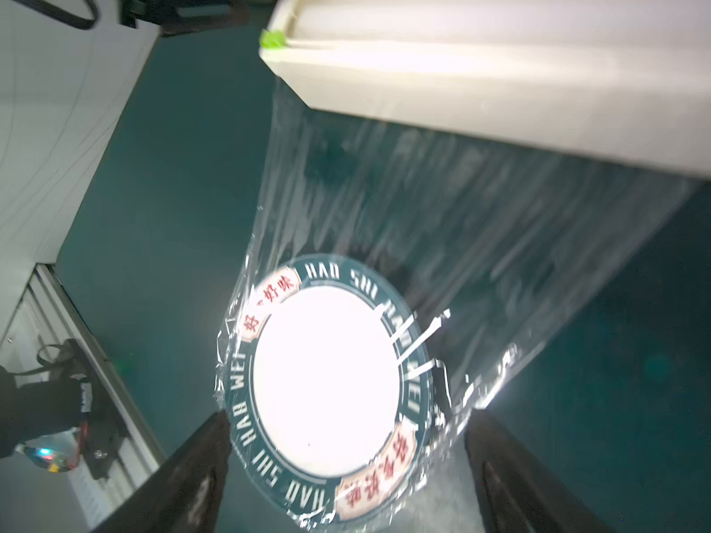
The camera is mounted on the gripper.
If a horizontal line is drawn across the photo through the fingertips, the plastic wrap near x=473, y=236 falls above it.
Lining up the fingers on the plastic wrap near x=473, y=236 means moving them 103 millimetres to the right and 1 millimetre up.
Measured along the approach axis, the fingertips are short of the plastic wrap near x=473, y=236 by 161 millimetres.
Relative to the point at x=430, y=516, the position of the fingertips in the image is higher.
